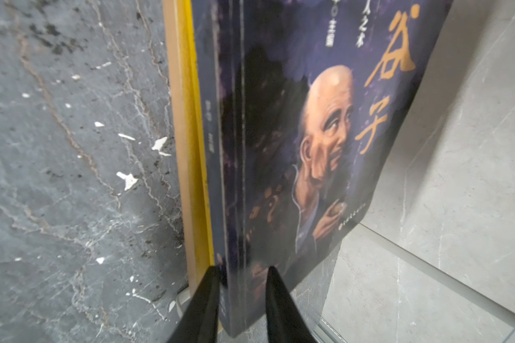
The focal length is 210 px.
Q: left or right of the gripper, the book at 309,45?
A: right
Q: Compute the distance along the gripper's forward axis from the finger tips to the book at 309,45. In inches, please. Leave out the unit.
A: 0.8
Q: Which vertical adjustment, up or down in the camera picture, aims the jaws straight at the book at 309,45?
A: up
